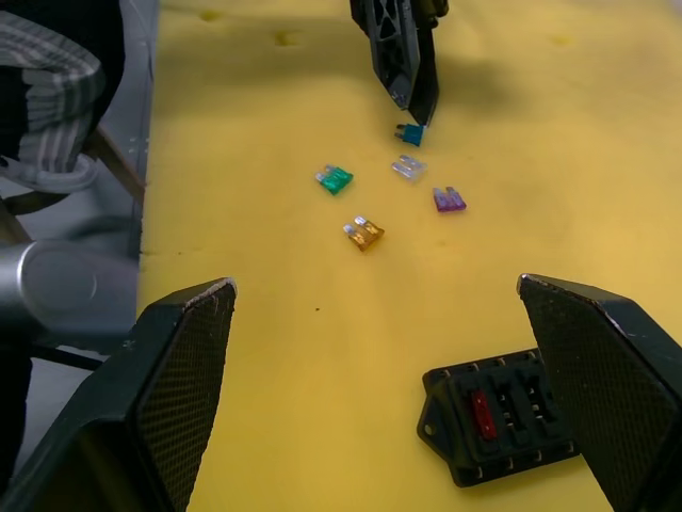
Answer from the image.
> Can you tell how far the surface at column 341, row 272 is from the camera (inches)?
9.2 in
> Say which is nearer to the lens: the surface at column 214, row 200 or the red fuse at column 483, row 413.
the red fuse at column 483, row 413
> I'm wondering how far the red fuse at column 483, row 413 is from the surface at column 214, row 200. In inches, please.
7.1 in
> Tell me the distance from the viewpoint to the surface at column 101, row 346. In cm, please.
39.7 cm
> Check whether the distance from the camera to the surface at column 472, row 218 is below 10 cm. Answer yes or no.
no
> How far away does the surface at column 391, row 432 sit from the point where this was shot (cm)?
19.3 cm
